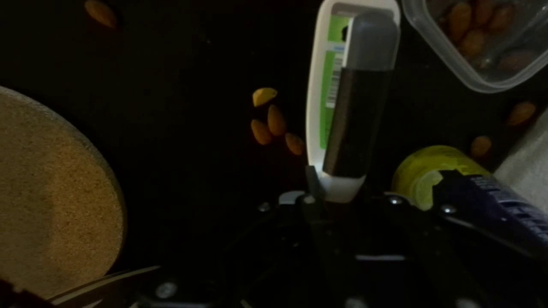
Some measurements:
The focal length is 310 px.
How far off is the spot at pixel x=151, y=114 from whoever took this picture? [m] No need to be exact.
0.20m.
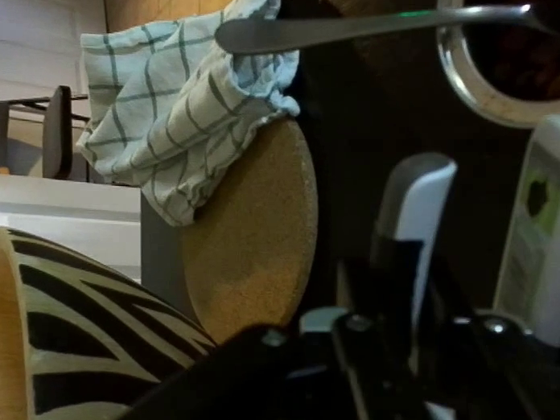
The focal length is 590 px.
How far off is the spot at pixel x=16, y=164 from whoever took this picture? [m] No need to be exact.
2.94m.
